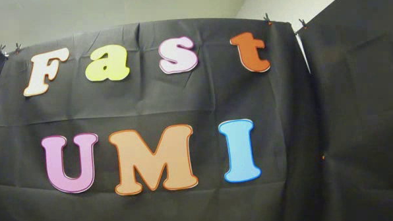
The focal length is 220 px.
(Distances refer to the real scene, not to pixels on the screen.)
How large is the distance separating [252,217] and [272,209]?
4.03 inches

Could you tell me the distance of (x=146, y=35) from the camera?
1.11 m

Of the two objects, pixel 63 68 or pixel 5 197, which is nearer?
pixel 5 197

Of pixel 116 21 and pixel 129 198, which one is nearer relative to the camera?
pixel 129 198

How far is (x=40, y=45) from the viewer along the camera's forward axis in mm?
1028

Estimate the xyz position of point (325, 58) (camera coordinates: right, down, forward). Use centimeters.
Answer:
(72.7, -36.2, 103.4)

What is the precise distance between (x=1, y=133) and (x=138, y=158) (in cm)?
78.0

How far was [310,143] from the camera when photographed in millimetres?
967

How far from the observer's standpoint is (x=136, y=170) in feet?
2.71

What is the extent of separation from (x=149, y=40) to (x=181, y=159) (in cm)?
71.9

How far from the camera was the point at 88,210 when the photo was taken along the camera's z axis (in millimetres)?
732

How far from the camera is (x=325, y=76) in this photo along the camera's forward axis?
1037 mm

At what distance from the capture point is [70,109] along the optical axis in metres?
0.90

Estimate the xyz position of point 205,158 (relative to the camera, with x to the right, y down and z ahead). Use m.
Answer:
(0.040, 0.221, 0.876)

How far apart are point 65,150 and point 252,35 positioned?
1179 millimetres

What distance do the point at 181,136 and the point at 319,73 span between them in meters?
0.87

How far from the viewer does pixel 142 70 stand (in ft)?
3.35

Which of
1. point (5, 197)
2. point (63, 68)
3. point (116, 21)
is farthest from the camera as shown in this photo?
point (116, 21)

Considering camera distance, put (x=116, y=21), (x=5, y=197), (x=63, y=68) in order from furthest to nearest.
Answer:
(x=116, y=21)
(x=63, y=68)
(x=5, y=197)

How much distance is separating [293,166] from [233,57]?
0.66m

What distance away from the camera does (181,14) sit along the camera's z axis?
235.7cm

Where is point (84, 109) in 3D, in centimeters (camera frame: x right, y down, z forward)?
(-50.5, -2.4, 90.5)

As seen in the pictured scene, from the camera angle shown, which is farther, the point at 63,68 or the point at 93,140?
the point at 63,68
